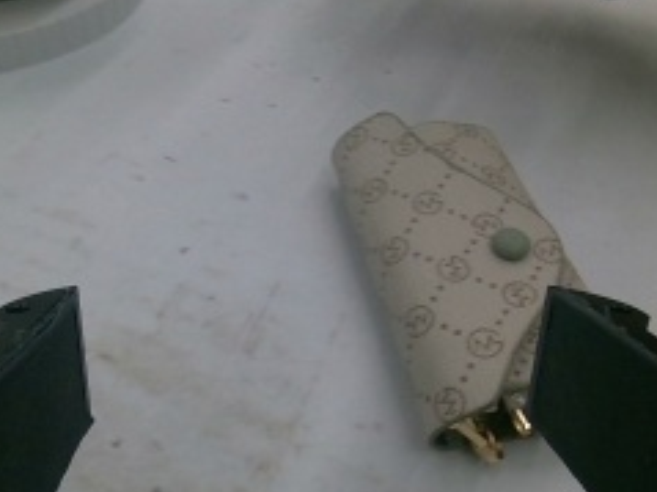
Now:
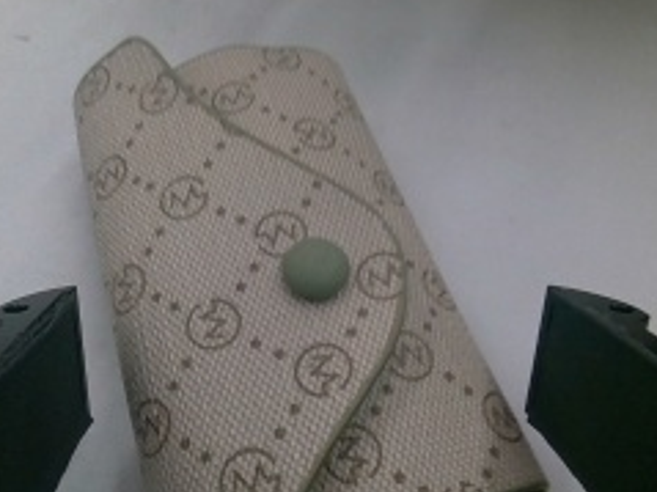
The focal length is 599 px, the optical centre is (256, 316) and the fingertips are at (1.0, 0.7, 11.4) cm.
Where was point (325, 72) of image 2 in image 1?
[492, 141]
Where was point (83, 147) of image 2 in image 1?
[346, 174]
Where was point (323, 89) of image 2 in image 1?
[492, 151]
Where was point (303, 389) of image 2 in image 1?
[509, 303]
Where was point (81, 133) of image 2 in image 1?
[344, 166]
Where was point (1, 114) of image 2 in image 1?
[267, 152]
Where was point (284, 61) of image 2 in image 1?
[468, 132]
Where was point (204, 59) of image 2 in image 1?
[420, 127]
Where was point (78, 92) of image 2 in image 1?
[341, 141]
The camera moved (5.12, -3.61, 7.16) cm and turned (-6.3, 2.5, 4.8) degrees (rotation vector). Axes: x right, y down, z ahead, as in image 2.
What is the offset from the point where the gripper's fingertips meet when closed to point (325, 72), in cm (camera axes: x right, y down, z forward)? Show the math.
Match in image 1: (492, 141)
Lens distortion: small
Corrected for the turn = (492, 141) rotated by (6.3, -2.5, -4.8) degrees = (453, 51)
Shift in x = 453 - 325 = 128 px
Pixels from centre = 453 - 256 = 197 px
Depth = (focal length × move right - pixels from centre × move ahead) / shift = (599 × 5.12 - 197 × 7.16) / 128 = (3066.88 - 1410.52) / 128 = 1656.36 / 128 = 12.9 cm
Right of the camera = (x - centre x) × depth / focal length = (325 - 256) × 12.9 / 599 = 1.5 cm
Down from the camera = (y - centre y) × depth / focal length = (72 - 316) × 12.9 / 599 = -5.3 cm
Offset = (right, down, depth) - fingertips = (1.5, -5.3, 12.9) - (1.0, 0.7, 11.4) = (0.5, -6.0, 1.5) cm
Between the fingers? no
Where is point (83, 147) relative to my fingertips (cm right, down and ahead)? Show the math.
Match in image 1: (346, 174)
Lens distortion: small
Corrected for the turn = (346, 174) rotated by (6.3, -2.5, -4.8) degrees = (307, 97)
Shift in x = 307 - 83 = 224 px
Pixels from centre = 307 - 256 = 51 px
Depth = (focal length × move right - pixels from centre × move ahead) / shift = (599 × 5.12 - 51 × 7.16) / 224 = (3066.88 - 365.16) / 224 = 2701.72 / 224 = 12.1 cm
Right of the camera = (x - centre x) × depth / focal length = (83 - 256) × 12.1 / 599 = -3.5 cm
Down from the camera = (y - centre y) × depth / focal length = (147 - 316) × 12.1 / 599 = -3.4 cm
Offset = (right, down, depth) - fingertips = (-3.5, -3.4, 12.1) - (1.0, 0.7, 11.4) = (-4.5, -4.1, 0.7) cm
Between the fingers? no
